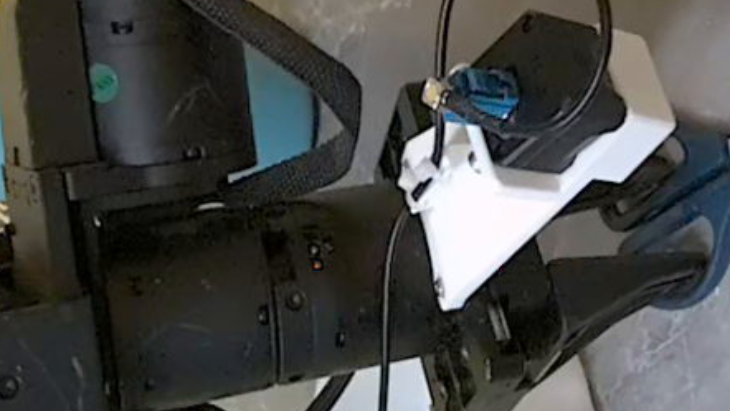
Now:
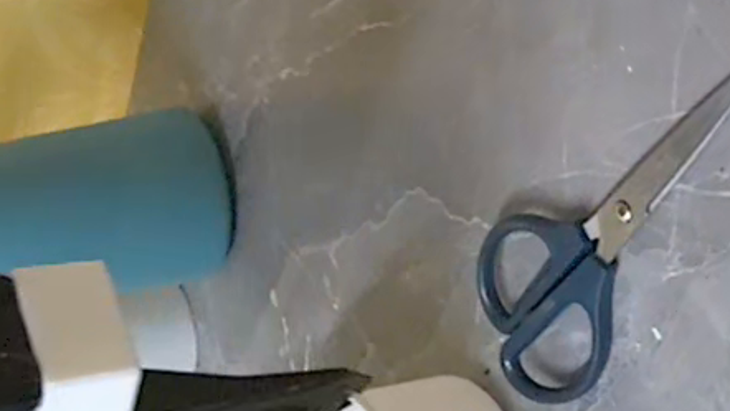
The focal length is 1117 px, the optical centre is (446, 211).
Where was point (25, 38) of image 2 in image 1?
out of view
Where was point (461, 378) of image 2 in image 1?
hidden
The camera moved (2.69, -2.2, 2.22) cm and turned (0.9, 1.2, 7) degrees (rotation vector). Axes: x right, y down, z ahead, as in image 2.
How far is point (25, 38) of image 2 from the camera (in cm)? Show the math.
Match in image 1: out of view, so can't triangulate
Depth by eye ≈ 71.0 cm
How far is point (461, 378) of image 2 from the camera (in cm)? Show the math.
Match in image 1: hidden, so can't triangulate
Depth by eye ≈ 47.6 cm
